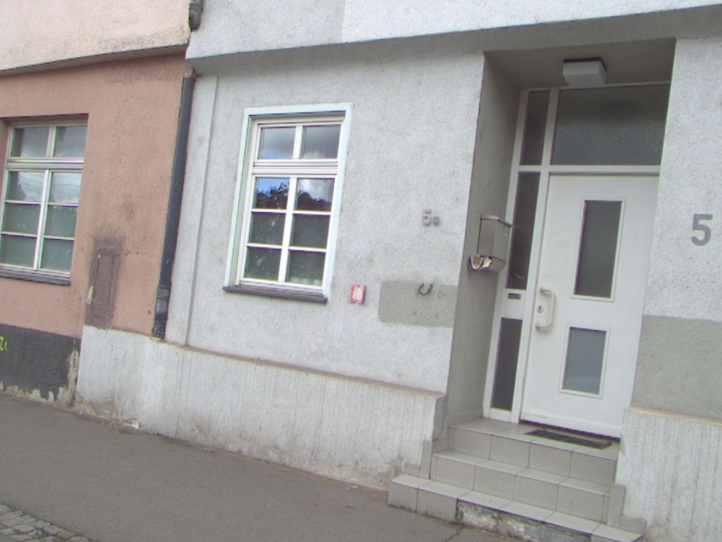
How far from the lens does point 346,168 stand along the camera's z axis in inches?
247

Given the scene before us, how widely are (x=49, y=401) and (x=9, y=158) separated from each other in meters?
3.01

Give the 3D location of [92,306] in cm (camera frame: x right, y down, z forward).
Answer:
(-287, 36, 757)

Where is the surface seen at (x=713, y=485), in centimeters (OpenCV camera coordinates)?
(220, 129, 450)

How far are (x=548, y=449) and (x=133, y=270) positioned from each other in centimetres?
444

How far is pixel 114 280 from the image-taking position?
7460 millimetres

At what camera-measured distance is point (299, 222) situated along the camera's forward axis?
22.5ft

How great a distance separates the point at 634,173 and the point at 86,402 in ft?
18.8

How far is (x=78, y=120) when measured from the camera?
8.17 metres

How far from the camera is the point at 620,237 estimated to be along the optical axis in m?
5.95

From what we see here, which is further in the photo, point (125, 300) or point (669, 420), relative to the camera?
point (125, 300)

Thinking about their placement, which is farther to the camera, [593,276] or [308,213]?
[593,276]

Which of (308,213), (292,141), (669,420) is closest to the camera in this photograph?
(669,420)

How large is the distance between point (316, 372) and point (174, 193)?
234 centimetres

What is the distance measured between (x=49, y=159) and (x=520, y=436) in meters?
6.08

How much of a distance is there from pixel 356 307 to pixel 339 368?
536mm

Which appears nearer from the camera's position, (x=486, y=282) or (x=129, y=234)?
(x=486, y=282)

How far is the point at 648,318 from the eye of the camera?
19.1ft

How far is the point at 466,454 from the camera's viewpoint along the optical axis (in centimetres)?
558

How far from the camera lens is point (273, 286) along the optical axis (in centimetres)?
669

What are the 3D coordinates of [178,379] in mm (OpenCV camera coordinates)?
(-1766, 1003, 6831)

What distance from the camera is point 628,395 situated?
19.1 feet

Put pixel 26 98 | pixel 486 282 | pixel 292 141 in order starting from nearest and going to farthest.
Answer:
pixel 486 282
pixel 292 141
pixel 26 98
